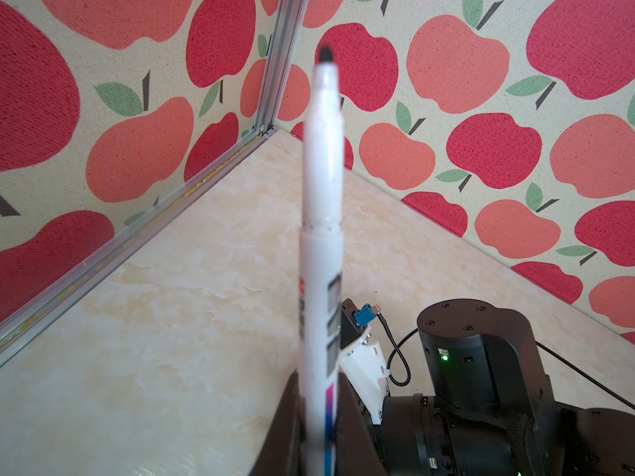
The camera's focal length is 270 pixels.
Find the depth of the spot at (316, 354).
1: 3.5cm 2: 6.5cm
2: 6.5cm
At what distance from the camera does the spot at (526, 77) appear?
1: 105.7cm 2: 49.1cm
2: 49.1cm
distance from camera to the spot at (528, 27)?
1: 64.5cm 2: 45.1cm
2: 45.1cm
Measure how much further back the spot at (50, 59) is relative to the spot at (282, 406).
1: 7.7cm 2: 2.3cm 3: 14.3cm 4: 4.2cm
3: 14.3cm
Am I right that the spot at (481, 269) is closer to the camera than the spot at (230, 382), or not?
1: Yes 2: No
2: No
Give me the direct distance from the spot at (50, 59) to the spot at (528, 27).
1: 66.1cm 2: 101.5cm
1: 66.1cm
